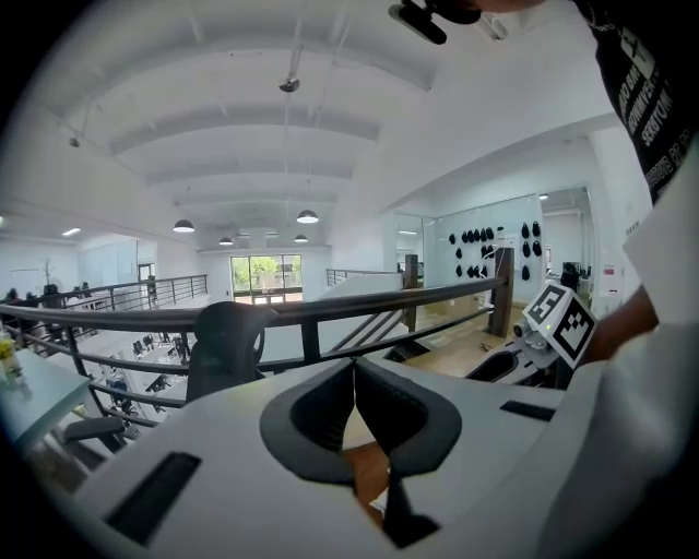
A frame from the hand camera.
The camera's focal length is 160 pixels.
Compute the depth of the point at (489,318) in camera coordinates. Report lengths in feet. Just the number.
3.5
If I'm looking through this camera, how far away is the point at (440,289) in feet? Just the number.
2.5
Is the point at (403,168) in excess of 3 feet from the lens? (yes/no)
yes
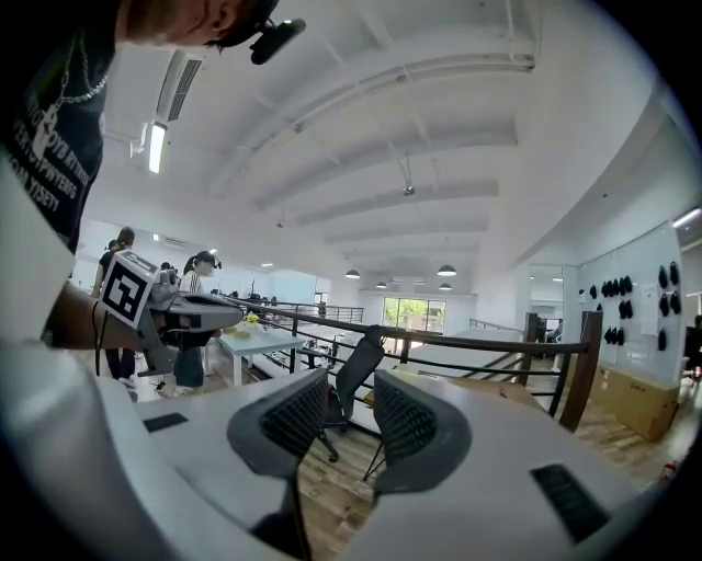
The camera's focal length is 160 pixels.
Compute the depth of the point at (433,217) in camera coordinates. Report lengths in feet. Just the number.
12.9
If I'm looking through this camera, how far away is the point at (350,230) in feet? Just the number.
17.3
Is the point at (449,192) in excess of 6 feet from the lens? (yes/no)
yes
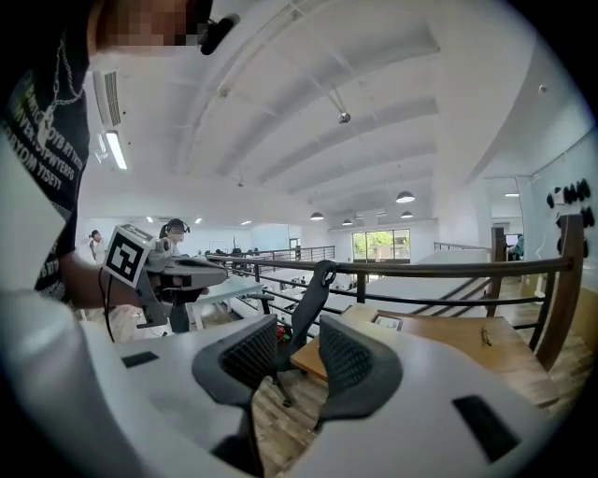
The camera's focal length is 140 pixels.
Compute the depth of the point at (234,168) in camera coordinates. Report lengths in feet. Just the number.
11.8
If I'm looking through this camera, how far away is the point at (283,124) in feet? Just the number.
7.2
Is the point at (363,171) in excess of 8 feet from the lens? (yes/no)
yes
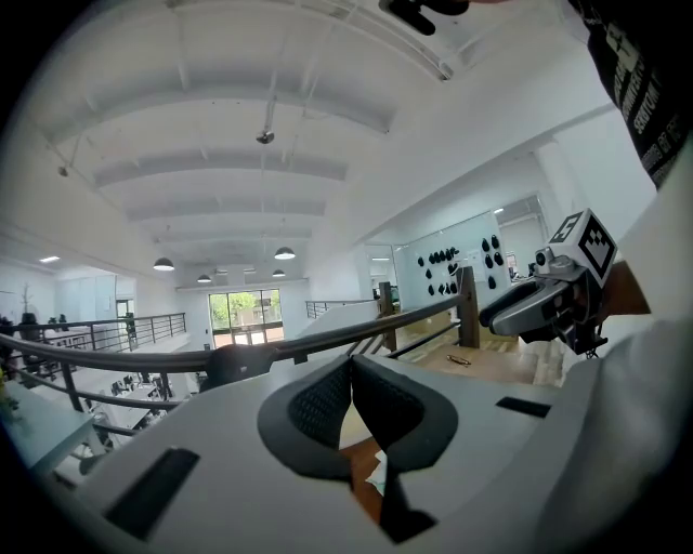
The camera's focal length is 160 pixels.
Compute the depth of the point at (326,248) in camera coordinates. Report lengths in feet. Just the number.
14.8
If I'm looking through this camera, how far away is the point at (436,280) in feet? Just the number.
11.9
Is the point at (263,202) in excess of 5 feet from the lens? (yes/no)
yes
